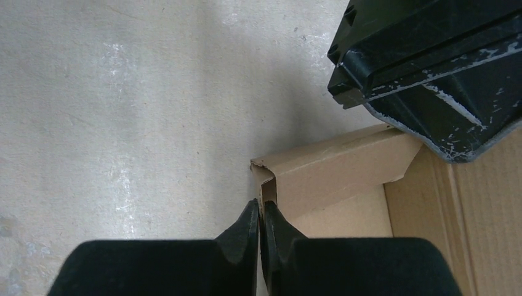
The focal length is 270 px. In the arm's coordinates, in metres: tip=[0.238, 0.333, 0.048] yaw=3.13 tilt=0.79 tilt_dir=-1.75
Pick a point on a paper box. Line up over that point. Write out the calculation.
Paper box: at (345, 172)
Where the gripper would land: (254, 187)
Offset right in the picture ≈ 0.044 m
Offset up in the picture ≈ 0.015 m
Picture right, in the arm's axes = (cos(yaw), sin(yaw)) = (cos(3.13), sin(3.13)) = (-1.000, 0.012)
Picture up, in the arm's axes = (-sin(yaw), cos(yaw)) = (-0.012, -1.000)
Move = offset right × picture right + offset up × picture up = 0.044 × (-1.000, 0.012) + 0.015 × (-0.012, -1.000) = (-0.044, -0.014) m
Target = tip + move = (0.238, 0.333) + (-0.044, -0.014) = (0.194, 0.319) m
Distance to move = √((-0.044)² + (-0.014)²) = 0.046 m
Lined up before moving (within 0.02 m)? 0.046 ≥ 0.02, so no
